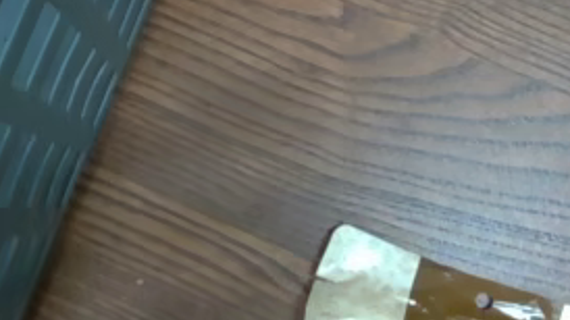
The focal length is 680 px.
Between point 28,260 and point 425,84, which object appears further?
point 425,84

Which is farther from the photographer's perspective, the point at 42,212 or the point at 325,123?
the point at 325,123

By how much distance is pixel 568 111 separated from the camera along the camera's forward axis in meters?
0.329

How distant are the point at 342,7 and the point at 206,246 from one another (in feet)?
0.445

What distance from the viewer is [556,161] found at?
32.7 cm

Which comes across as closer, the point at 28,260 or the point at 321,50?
the point at 28,260

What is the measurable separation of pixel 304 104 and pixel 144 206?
0.093 meters

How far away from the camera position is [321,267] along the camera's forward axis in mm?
318

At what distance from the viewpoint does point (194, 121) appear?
13.15 inches

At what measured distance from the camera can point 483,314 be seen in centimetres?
31.1

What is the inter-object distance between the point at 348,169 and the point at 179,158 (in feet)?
0.271

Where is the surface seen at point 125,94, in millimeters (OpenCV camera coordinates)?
(-79, -32, 337)

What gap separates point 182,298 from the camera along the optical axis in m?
0.325

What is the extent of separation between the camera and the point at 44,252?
11.82 inches

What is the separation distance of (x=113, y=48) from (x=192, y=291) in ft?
0.400

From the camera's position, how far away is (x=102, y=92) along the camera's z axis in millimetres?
286

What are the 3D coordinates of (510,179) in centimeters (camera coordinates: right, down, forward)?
(10.9, 1.0, 32.7)

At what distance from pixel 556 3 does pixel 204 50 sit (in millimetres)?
175

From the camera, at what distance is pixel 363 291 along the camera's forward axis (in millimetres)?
310

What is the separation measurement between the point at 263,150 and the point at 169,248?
66 millimetres

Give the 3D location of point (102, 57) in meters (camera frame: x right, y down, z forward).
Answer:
(-0.072, -0.040, 0.267)
